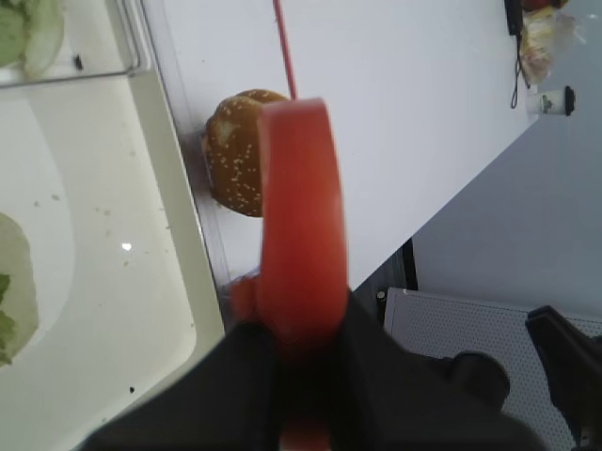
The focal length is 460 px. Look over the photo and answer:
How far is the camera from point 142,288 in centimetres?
33.0

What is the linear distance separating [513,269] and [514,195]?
32.9 centimetres

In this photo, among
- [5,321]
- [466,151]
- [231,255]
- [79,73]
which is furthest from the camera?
[466,151]

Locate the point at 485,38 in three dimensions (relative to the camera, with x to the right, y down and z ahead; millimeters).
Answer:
(422, -381, 1069)

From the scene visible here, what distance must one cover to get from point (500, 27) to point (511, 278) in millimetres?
1232

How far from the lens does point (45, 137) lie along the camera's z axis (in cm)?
27.5

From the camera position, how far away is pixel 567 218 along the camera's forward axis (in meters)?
1.854

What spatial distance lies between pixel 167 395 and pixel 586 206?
6.793 ft

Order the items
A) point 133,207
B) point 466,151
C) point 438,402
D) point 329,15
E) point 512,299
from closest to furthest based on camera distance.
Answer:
point 438,402 → point 133,207 → point 329,15 → point 466,151 → point 512,299

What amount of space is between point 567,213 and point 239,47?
182.4 centimetres

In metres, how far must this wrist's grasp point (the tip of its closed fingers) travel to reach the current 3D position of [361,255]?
0.483

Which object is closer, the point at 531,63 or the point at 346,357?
the point at 346,357

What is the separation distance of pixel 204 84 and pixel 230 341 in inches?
12.89

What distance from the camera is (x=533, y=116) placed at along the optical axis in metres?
1.514

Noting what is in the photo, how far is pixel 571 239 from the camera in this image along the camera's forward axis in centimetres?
186.6

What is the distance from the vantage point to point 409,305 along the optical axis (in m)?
2.255

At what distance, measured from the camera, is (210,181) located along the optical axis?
34.0 centimetres

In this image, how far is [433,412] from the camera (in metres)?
0.060

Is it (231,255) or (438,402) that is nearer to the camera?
(438,402)

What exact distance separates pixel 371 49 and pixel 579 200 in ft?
5.150

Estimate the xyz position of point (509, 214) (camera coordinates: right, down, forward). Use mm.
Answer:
(887, 49, 1987)

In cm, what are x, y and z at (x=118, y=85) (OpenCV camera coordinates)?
(-12.5, -8.0, 31.4)

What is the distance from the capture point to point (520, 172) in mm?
1915

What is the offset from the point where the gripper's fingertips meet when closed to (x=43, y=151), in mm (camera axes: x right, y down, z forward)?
(-154, -58, 153)

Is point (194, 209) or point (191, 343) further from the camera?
point (191, 343)

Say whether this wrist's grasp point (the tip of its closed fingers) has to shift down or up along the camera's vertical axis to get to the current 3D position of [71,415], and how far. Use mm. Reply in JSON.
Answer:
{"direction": "down", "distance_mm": 104}

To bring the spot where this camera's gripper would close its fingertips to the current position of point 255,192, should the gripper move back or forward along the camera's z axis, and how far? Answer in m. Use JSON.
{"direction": "forward", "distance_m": 0.206}
